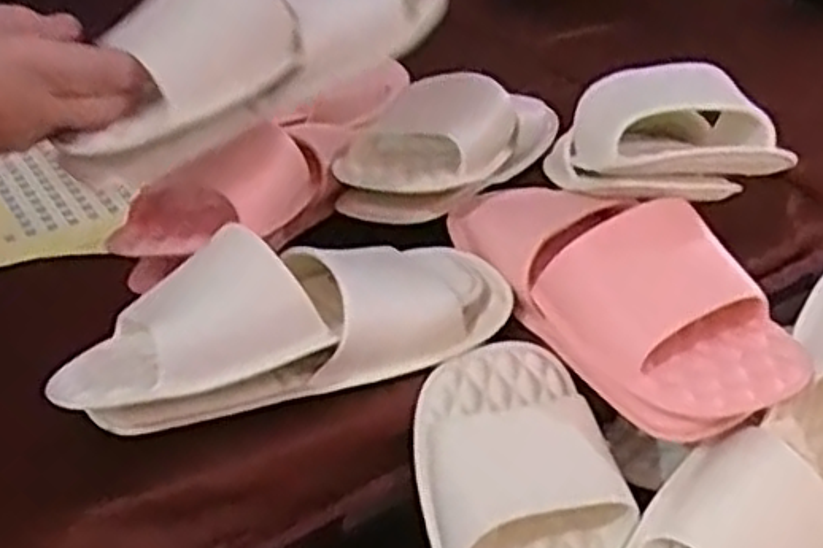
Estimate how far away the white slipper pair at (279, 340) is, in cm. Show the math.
Endpoints: (45, 384), (508, 282)
Physical span: about 24.3 cm
Span in the image = sqrt((508 - 45)^2 + (384 - 282)^2) = 474 px
Focal length: about 970 px
Distance from the camera = focal length * physical span / span in the image = 970 * 24.3 / 474 = 49.7 cm
